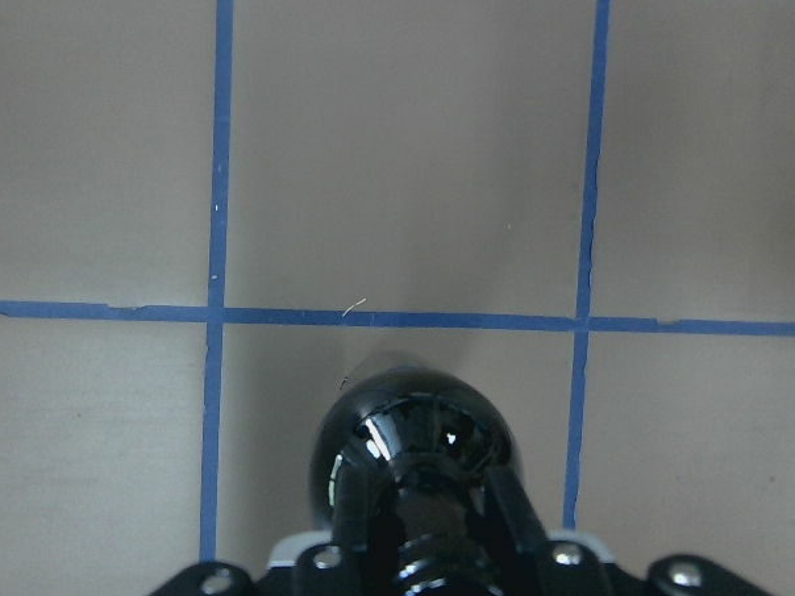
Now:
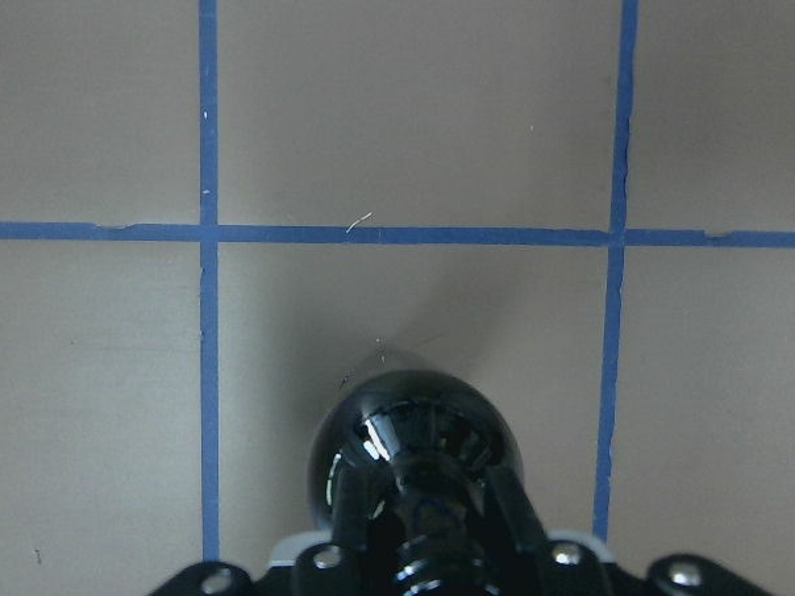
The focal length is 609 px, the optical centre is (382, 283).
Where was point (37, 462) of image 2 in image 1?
[40, 529]
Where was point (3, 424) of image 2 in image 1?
[8, 493]
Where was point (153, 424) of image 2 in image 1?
[155, 492]
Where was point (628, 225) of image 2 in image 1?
[591, 313]
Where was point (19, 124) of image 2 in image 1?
[38, 210]
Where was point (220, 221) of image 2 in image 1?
[226, 304]
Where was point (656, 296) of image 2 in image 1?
[615, 376]
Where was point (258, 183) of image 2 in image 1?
[263, 270]
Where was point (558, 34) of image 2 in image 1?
[534, 145]
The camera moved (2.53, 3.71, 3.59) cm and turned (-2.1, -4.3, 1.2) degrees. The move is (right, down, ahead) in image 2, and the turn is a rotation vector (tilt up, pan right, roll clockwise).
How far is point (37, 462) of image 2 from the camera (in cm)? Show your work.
Same point in image 1: (40, 529)
Lens distortion: small
Without the rotation = (40, 529) rotated by (2.1, 4.3, -1.2) degrees = (107, 501)
Shift in x = 107 - 37 = 70 px
Pixels from centre = 107 - 382 = -275 px
Depth = (focal length × move right - pixels from centre × move ahead) / shift = (609 × 2.53 - (-275) × 3.59) / 70 = (1540.77 - (-987.25)) / 70 = 2528.02 / 70 = 36.1 cm
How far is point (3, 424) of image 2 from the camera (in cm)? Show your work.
Same point in image 1: (8, 493)
Lens distortion: small
Without the rotation = (8, 493) rotated by (2.1, 4.3, -1.2) degrees = (76, 467)
Shift in x = 76 - 3 = 73 px
Pixels from centre = 76 - 382 = -306 px
Depth = (focal length × move right - pixels from centre × move ahead) / shift = (609 × 2.53 - (-306) × 3.59) / 73 = (1540.77 - (-1098.54)) / 73 = 2639.31 / 73 = 36.2 cm
